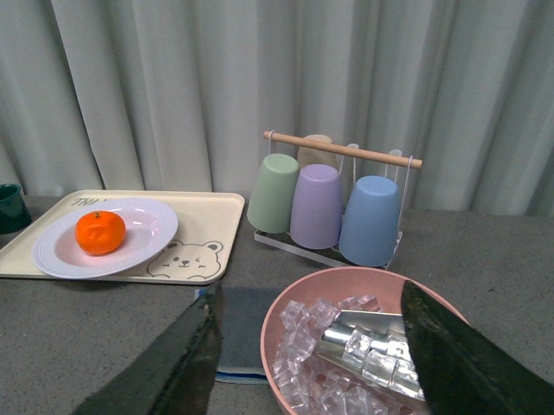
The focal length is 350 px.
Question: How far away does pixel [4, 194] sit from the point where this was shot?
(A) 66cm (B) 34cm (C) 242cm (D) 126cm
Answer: (A)

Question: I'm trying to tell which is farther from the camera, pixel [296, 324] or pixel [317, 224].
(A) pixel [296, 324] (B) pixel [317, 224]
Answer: (B)

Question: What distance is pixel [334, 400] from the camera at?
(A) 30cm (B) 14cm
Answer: (A)

